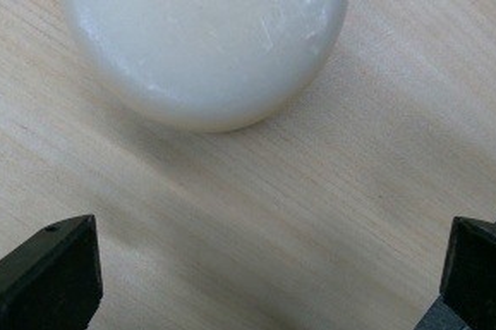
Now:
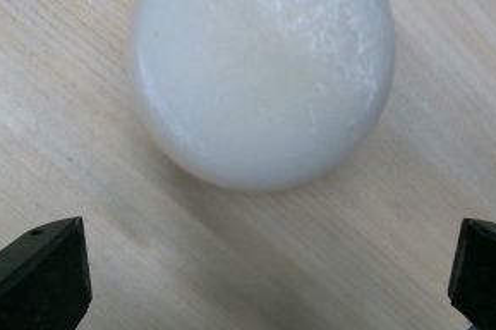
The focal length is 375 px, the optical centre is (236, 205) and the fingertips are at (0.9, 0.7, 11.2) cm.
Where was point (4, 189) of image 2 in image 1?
out of view
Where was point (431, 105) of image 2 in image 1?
[397, 29]
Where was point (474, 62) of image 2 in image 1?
out of view
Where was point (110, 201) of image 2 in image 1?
[73, 169]
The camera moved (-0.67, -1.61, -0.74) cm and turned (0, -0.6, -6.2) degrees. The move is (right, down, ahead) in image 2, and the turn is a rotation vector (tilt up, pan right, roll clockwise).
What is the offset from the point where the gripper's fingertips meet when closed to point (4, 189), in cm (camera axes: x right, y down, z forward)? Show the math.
In image 1: out of view, so can't triangulate
Depth ≈ 12.6 cm
Right of the camera = (x − centre x) × depth ÷ focal length = (4 − 236) × 12.6 ÷ 375 = -7.8 cm
Down from the camera = (y − centre y) × depth ÷ focal length = (189 − 205) × 12.6 ÷ 375 = -0.5 cm
Offset = (right, down, depth) − fingertips = (-7.8, -0.5, 12.6) − (0.9, 0.7, 11.2) = (-8.7, -1.2, 1.4) cm
Between the fingers? no
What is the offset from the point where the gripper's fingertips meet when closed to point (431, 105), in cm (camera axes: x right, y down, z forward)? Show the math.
In image 1: (397, 29)
Lens distortion: small
Corrected for the turn = (397, 29) rotated by (0, 0.6, 6.2) degrees = (420, 47)
Disparity in y = 47 − 105 = -58 px
Pixels from centre = 47 − 205 = -158 px
Depth = (focal length × move down − pixels from centre × move ahead) ÷ disparity = (375 × (-1.61) − (-158) × (-0.74)) ÷ (-58) = (-603.75 − 116.92) ÷ (-58) = -720.67 ÷ (-58) = 12.4 cm
Right of the camera = (x − centre x) × depth ÷ focal length = (431 − 236) × 12.4 ÷ 375 = 6.4 cm
Down from the camera = (y − centre y) × depth ÷ focal length = (105 − 205) × 12.4 ÷ 375 = -3.3 cm
Offset = (right, down, depth) − fingertips = (6.4, -3.3, 12.4) − (0.9, 0.7, 11.2) = (5.5, -4.0, 1.2) cm
Between the fingers? no
